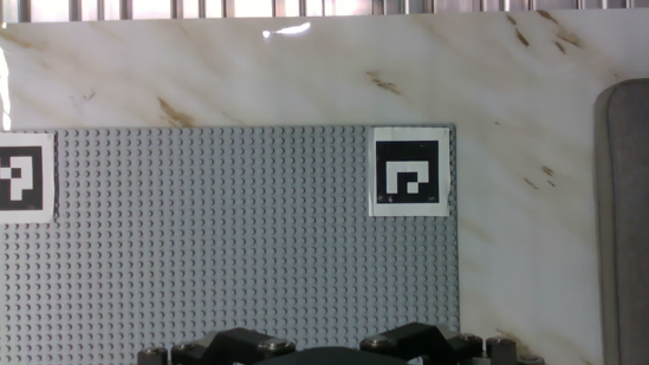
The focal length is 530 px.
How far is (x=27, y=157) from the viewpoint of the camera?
1.390 ft

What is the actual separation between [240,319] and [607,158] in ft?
1.02

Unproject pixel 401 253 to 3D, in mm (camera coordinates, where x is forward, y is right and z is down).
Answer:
(422, 61, 56)

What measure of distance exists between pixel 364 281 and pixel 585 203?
7.34 inches

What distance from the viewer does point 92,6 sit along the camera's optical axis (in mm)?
430

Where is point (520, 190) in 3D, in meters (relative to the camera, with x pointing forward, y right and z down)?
(0.422, 0.156, 0.007)

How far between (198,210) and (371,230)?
13.8 cm

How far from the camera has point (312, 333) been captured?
0.42 meters

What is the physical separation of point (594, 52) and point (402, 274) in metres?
0.23

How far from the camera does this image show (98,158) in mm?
425

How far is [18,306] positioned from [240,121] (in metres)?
0.23

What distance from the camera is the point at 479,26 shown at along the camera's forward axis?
0.42 meters

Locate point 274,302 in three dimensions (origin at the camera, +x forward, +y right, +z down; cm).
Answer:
(42.2, -3.9, 9.5)

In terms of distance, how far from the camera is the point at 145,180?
1.392 ft

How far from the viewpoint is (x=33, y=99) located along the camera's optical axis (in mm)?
427

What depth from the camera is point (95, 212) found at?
42.3cm

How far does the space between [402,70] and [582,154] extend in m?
0.16

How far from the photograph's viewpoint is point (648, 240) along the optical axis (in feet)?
1.32
